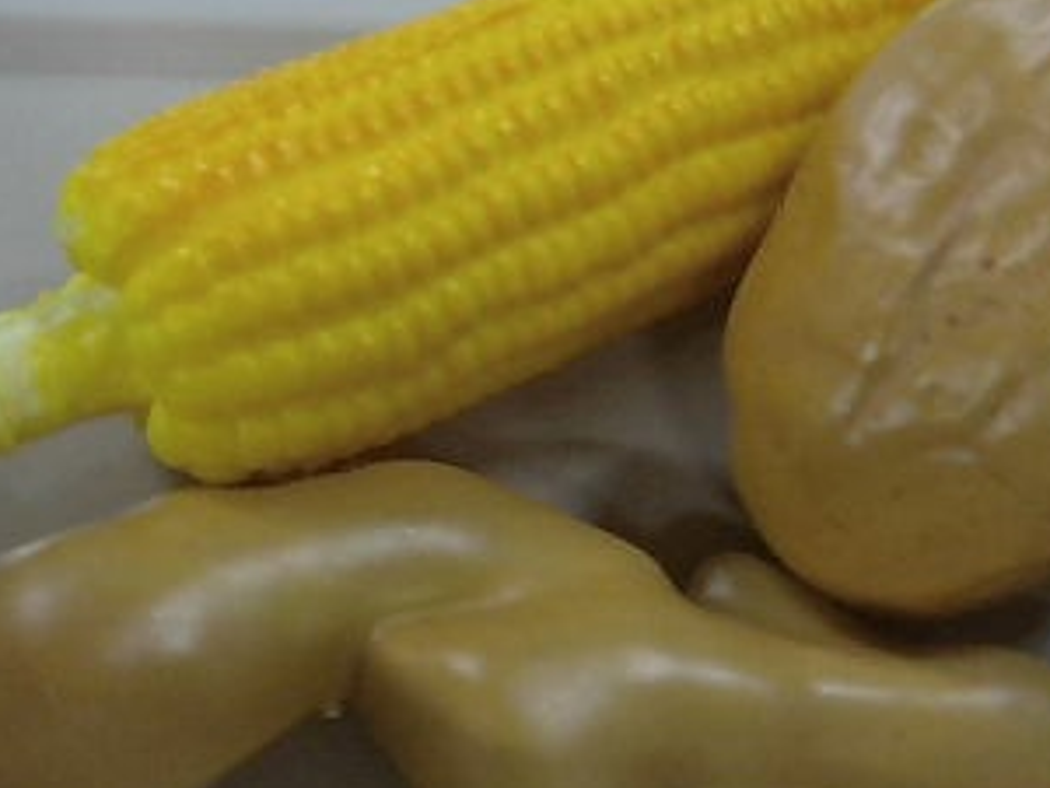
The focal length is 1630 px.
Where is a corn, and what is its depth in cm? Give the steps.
Location: (372, 236)
Opposite edges: (470, 0), (605, 338)
Size in pixels = sqrt((605 - 470)**2 + (338 - 0)**2) = 364 px
True size ~ 5.0 cm
Depth = focal length * true size / size in pixels = 1630 * 5.0 / 364 = 22.4 cm
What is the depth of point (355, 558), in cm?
19.6
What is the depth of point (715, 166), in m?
0.21
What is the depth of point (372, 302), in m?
0.21
